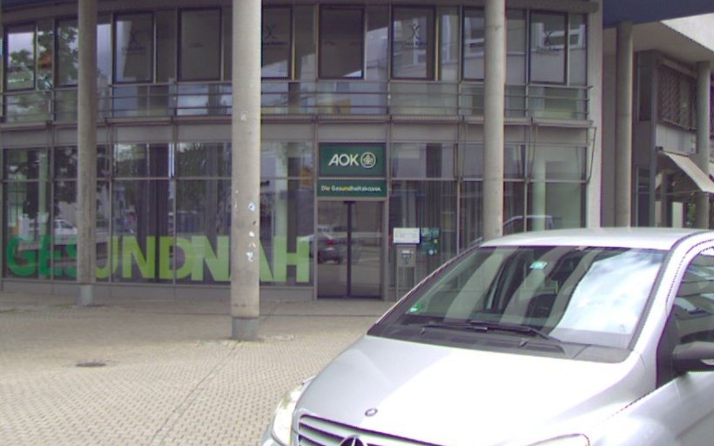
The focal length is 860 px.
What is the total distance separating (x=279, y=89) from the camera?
64.5 feet

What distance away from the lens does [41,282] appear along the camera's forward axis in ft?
67.4

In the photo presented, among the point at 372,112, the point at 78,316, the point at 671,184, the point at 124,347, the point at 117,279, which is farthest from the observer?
the point at 671,184

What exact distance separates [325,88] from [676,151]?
43.5 ft

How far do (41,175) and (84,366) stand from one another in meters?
13.7

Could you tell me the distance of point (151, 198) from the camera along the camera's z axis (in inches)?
806

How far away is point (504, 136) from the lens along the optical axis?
59.0 feet

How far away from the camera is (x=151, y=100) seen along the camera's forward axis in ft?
79.0

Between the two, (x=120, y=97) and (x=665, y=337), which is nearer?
(x=665, y=337)

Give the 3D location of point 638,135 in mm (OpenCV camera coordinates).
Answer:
(8635, -2622, 28417)

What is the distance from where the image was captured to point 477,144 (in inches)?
823

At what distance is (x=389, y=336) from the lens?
4622 millimetres

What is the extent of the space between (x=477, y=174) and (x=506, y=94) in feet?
6.36

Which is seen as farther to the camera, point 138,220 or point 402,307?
point 138,220

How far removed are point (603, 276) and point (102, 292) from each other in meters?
15.8

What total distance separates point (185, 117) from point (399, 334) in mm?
15765

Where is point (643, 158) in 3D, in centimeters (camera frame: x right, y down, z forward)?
(875, -193, 2839)

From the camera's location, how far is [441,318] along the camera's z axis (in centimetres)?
464

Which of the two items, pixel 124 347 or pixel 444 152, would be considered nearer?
pixel 124 347

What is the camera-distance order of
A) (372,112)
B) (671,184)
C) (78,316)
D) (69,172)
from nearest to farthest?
1. (78,316)
2. (372,112)
3. (69,172)
4. (671,184)

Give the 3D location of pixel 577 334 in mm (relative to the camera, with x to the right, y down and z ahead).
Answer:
(985, 487, 4089)

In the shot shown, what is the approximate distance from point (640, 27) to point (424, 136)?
9363 mm

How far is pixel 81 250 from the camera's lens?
17641 mm
